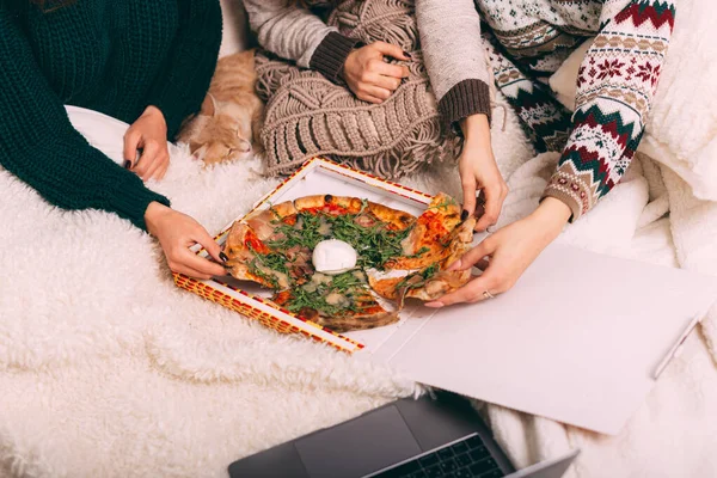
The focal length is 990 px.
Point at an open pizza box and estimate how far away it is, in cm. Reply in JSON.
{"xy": [287, 191], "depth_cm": 146.7}
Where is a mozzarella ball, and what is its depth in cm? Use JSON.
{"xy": [334, 257], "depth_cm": 130.8}
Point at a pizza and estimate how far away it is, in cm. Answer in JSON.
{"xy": [372, 265], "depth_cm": 133.6}
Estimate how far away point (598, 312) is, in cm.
127.1
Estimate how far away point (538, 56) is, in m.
1.564
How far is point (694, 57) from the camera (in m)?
1.389
